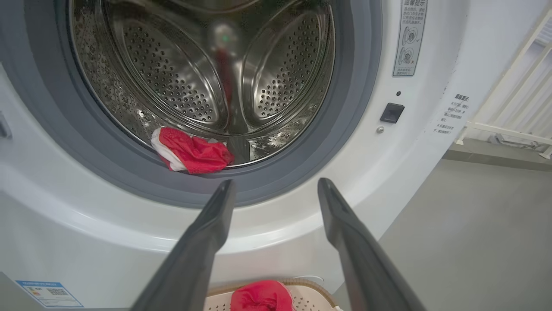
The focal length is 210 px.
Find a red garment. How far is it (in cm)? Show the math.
Position in the image: (263, 296)
Endpoints: (232, 295), (290, 295)
Size in pixels = 290 - 232 = 58 px
Actual size ≈ 9.3 cm
Distance from the camera = focal length × actual size / size in pixels = 210 × 9.3 / 58 = 33.7 cm
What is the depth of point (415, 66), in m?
0.206
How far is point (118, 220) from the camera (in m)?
0.263
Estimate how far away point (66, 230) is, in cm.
23.8
